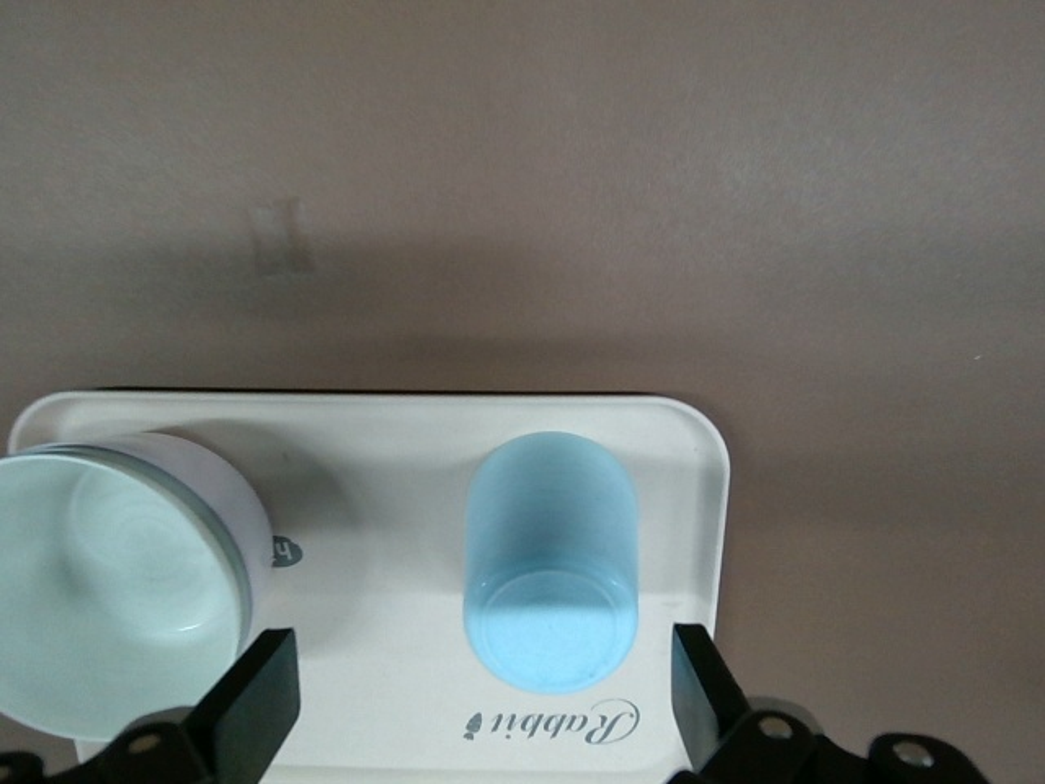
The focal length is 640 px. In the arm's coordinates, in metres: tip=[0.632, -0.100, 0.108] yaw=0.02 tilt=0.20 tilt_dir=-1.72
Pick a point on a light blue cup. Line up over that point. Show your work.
Light blue cup: pixel (552, 507)
Spot straight below the gripper: (496, 578)
Offset right in the image ≈ 0.017 m
Offset up in the image ≈ 0.010 m
Image right, in the arm's axes = (cos(yaw), sin(yaw)) = (cos(0.02), sin(0.02)) = (1.000, 0.020)
Image up, in the arm's axes = (-sin(yaw), cos(yaw)) = (-0.020, 1.000)
Move = offset right × image right + offset up × image up = 0.017 × (1.000, 0.020) + 0.010 × (-0.020, 1.000) = (0.017, 0.010) m
Target = tip + move = (0.632, -0.100) + (0.017, 0.010) = (0.649, -0.090) m
Distance to move = √(0.017² + 0.010²) = 0.01972 m
Lined up to begin with (within 0.02 m)? 0.01972 < 0.02, so yes
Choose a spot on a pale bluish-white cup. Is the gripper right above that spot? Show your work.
Pale bluish-white cup: pixel (136, 538)
Spot straight below the gripper: (496, 578)
Offset right in the image ≈ -0.163 m
Offset up in the image ≈ -0.025 m (as if seen from straight overhead; perspective puts the point's pixel above the landing spot)
Image right, in the arm's axes = (cos(yaw), sin(yaw)) = (cos(0.02), sin(0.02)) = (1.000, 0.020)
Image up, in the arm's axes = (-sin(yaw), cos(yaw)) = (-0.020, 1.000)
Move = offset right × image right + offset up × image up = -0.163 × (1.000, 0.020) + (-0.025) × (-0.020, 1.000) = (-0.163, -0.028) m
Target = tip + move = (0.632, -0.100) + (-0.163, -0.028) = (0.469, -0.128) m
Distance to move = √((-0.163)² + (-0.028)²) = 0.165 m
Lined up (within 0.02 m)? 0.165 ≥ 0.02, so no
